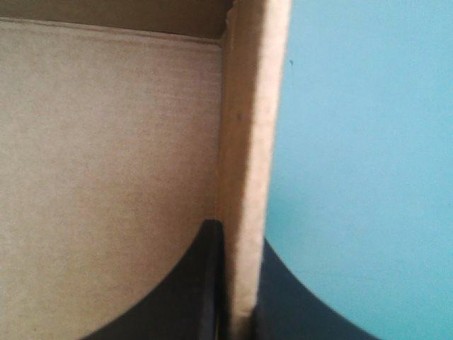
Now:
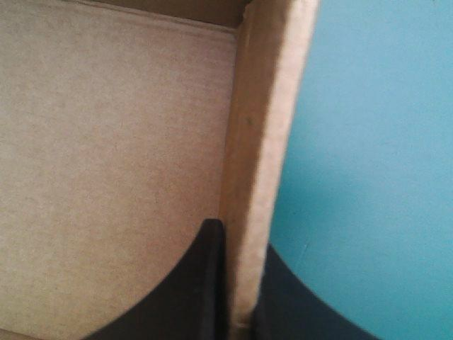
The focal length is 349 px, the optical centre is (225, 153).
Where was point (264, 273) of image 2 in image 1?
on the gripper
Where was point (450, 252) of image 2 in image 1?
hidden
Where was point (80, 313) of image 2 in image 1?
out of view
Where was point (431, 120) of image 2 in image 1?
hidden
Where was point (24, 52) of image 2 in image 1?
out of view
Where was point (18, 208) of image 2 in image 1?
out of view
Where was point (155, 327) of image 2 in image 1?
on the gripper
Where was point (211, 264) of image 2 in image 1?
on the gripper
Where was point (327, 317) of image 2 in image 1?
on the gripper
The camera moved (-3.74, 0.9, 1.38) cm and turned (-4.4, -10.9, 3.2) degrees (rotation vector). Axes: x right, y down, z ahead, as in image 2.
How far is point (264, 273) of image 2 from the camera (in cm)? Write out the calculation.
Match in image 1: it moves with the camera, so can't triangulate
Estimated depth ~ 8.3 cm
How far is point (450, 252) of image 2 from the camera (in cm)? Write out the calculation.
Match in image 1: hidden, so can't triangulate
Estimated depth ~ 15.4 cm
